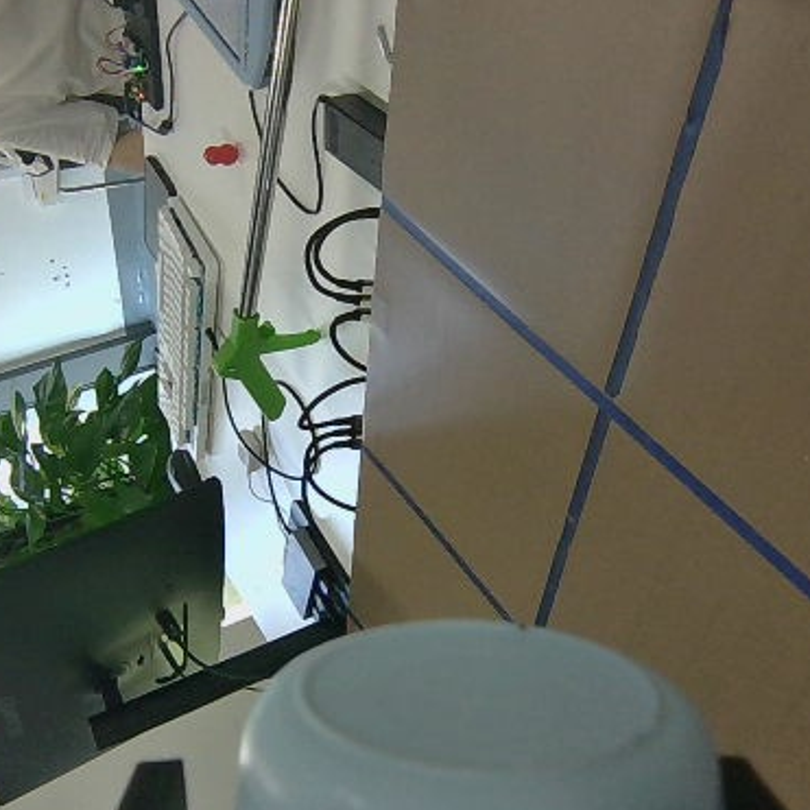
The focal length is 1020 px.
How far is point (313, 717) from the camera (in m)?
0.12
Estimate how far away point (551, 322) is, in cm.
59.1
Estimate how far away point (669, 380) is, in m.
0.52
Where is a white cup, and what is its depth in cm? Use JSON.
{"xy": [463, 787], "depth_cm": 11.3}
